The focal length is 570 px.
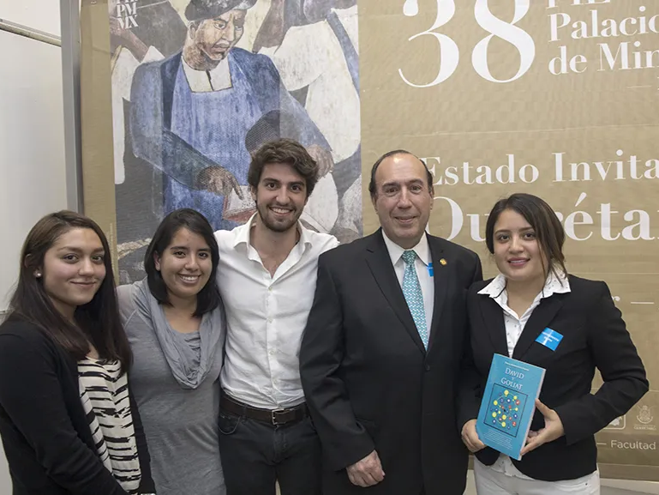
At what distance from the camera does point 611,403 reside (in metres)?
1.65

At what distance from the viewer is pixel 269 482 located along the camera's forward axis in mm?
2047

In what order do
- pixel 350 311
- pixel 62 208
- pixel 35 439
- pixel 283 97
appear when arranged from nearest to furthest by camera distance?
1. pixel 35 439
2. pixel 350 311
3. pixel 283 97
4. pixel 62 208

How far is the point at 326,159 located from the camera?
2.86 metres

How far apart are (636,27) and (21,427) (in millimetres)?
2766

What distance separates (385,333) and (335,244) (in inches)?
20.7

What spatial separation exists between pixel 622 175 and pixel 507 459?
4.69 feet

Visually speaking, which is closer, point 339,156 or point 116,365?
point 116,365

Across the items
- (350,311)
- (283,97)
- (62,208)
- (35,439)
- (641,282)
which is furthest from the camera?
(62,208)

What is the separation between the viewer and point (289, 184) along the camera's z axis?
2.13m

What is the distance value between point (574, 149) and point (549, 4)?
2.22ft

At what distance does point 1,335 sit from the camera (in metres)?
1.58

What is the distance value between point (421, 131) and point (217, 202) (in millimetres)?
1141

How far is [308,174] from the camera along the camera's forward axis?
7.10ft

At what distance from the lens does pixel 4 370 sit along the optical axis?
1.54 meters

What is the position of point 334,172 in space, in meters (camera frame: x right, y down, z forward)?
(0.03, -0.38, 2.85)

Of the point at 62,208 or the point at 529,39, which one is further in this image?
the point at 62,208

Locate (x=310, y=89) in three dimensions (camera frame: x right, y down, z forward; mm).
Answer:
(-93, -794, 2859)

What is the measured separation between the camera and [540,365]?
1.68 metres

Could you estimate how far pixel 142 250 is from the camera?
10.5ft

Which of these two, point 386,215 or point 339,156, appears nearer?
point 386,215

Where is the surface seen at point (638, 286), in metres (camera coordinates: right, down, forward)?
(1.39, 0.18, 2.44)

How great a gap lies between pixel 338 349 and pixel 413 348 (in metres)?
0.27
